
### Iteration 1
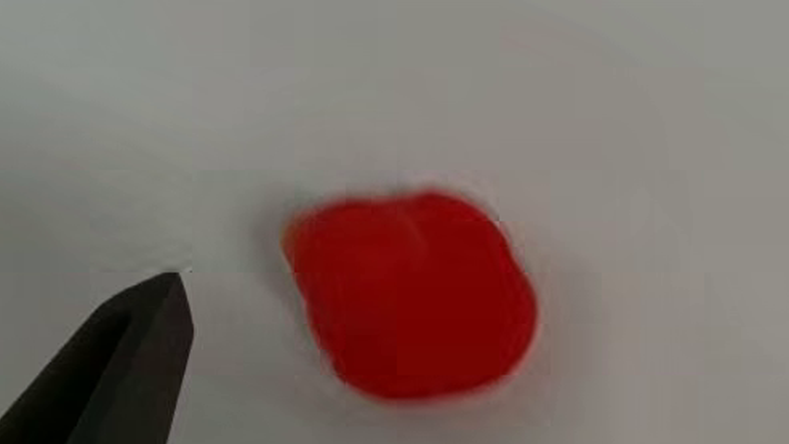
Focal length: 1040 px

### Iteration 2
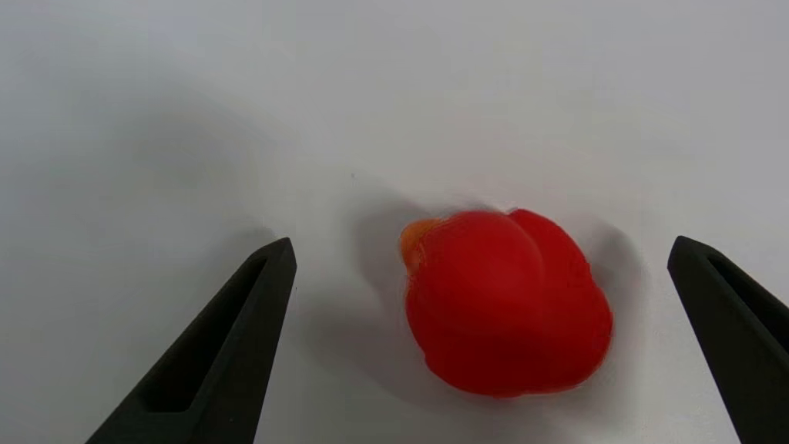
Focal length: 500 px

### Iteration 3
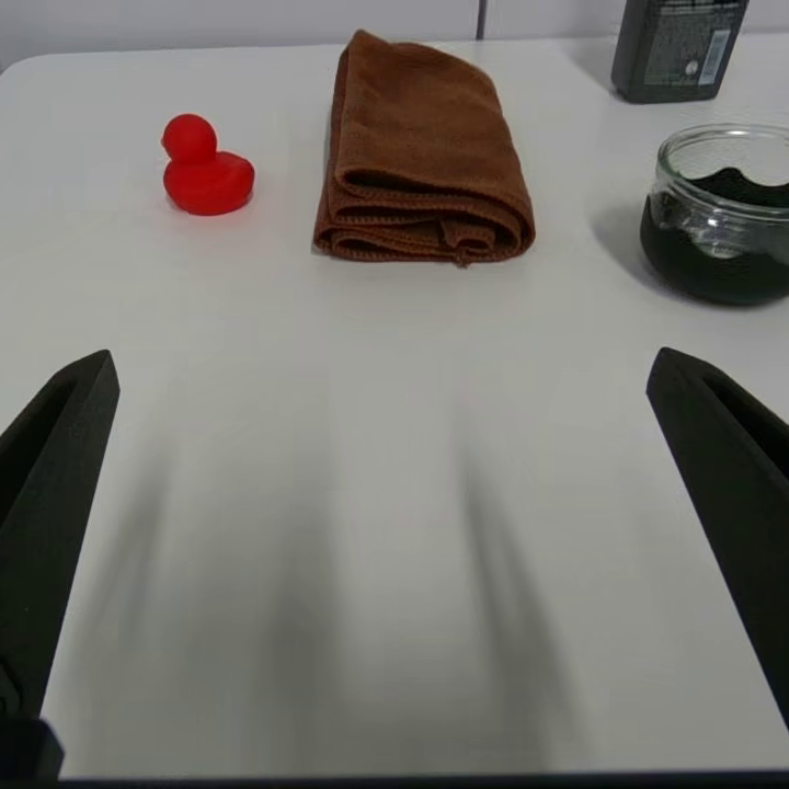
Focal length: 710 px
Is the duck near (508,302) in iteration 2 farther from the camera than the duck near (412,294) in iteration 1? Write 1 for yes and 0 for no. 0
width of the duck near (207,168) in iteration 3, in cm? 3.6 cm
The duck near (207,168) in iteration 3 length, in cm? 5.1 cm
